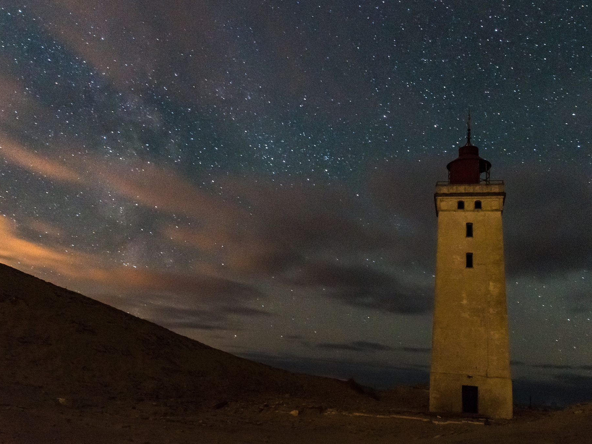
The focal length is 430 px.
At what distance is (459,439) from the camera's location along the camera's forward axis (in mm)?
13075

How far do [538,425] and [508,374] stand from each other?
24.7 feet

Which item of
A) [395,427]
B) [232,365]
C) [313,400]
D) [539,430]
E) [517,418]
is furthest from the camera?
[232,365]

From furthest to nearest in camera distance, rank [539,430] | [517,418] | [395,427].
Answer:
[517,418]
[395,427]
[539,430]

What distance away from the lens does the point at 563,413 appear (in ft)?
60.7

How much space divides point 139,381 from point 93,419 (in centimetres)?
1069

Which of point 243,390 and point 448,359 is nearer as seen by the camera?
point 448,359

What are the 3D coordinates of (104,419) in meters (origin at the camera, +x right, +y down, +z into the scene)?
(-7.31, 7.56, 16.88)

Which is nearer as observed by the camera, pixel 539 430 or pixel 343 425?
pixel 539 430

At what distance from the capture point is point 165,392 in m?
26.0

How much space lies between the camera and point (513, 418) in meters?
21.0

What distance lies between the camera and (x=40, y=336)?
89.3 ft

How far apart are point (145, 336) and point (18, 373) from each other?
13.5m

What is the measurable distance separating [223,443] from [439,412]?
39.7 ft

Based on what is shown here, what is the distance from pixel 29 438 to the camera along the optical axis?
1222 cm

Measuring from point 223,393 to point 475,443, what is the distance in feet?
65.5

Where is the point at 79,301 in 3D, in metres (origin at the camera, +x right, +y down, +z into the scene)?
(-18.10, 6.67, 36.97)

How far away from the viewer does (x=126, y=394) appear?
23.8 metres

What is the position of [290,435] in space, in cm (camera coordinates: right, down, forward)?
(-18, 800, 1627)

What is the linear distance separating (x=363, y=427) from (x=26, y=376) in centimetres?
1675

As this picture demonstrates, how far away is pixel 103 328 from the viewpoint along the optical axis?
3268 centimetres

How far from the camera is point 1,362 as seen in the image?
74.8ft

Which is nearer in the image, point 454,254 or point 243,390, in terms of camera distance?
point 454,254
